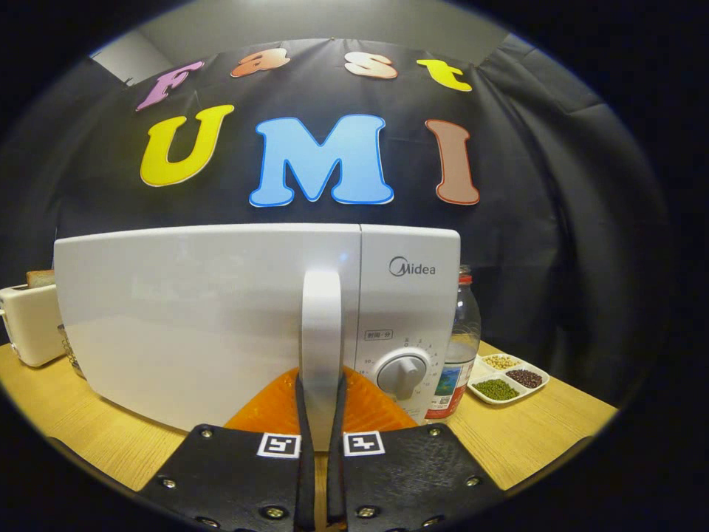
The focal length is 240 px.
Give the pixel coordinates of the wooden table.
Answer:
(529,436)

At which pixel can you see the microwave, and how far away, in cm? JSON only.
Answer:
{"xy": [410, 258], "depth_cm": 15.2}

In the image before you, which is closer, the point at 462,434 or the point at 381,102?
the point at 462,434

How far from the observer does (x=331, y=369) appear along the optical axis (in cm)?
11.7

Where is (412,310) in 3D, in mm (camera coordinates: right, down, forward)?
(40, 34, 157)

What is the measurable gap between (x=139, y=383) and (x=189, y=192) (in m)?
0.538

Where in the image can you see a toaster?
[30, 321]

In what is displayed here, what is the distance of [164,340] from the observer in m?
0.135

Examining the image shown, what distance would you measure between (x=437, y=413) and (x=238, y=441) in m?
0.228

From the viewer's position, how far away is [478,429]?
0.201 metres

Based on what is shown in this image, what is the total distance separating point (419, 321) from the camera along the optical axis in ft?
0.520

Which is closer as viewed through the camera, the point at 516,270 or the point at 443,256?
the point at 443,256

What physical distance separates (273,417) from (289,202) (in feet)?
1.662

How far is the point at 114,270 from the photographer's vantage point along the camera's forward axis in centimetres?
12.1

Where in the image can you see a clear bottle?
[462, 332]

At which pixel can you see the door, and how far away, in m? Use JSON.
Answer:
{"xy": [196, 318], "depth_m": 0.139}

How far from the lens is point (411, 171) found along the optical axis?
0.537 meters

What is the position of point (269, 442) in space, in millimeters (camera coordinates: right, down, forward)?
(-26, 69, 57)

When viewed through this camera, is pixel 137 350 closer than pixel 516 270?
Yes

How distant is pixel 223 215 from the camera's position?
1.635 feet

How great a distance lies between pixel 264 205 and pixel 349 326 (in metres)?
0.455

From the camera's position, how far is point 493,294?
585mm
